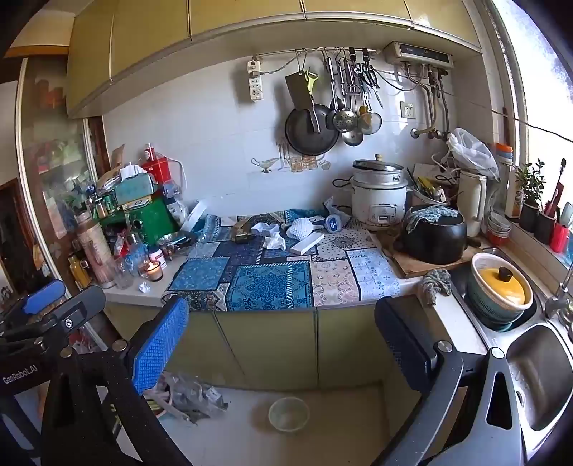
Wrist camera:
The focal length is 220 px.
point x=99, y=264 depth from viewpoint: 64.5 cm.
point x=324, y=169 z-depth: 95.9 cm.
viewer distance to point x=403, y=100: 76.3 cm.
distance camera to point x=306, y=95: 73.8 cm.
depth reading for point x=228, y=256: 82.0 cm.
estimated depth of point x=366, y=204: 79.6 cm.
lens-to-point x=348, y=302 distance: 56.9 cm.
